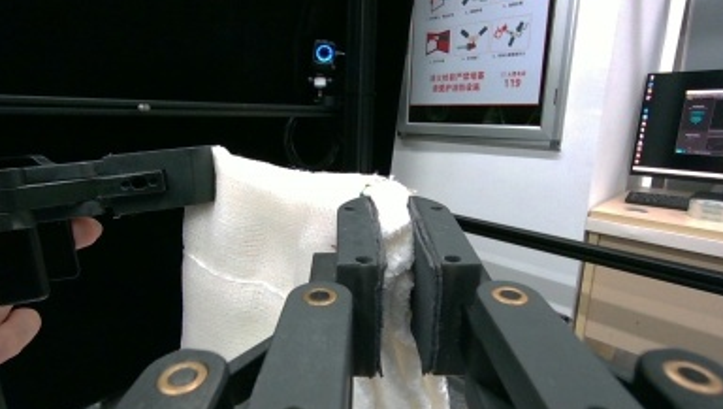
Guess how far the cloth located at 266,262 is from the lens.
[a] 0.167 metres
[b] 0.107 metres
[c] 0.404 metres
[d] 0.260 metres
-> a
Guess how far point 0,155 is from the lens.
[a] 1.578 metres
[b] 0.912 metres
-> b
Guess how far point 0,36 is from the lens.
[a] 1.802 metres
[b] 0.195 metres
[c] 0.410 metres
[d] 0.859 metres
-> d
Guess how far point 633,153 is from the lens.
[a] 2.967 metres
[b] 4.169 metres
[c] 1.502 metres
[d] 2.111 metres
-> c
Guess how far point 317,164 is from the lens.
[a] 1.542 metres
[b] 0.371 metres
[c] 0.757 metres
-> a
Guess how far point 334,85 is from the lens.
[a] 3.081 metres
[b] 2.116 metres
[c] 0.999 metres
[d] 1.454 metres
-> d
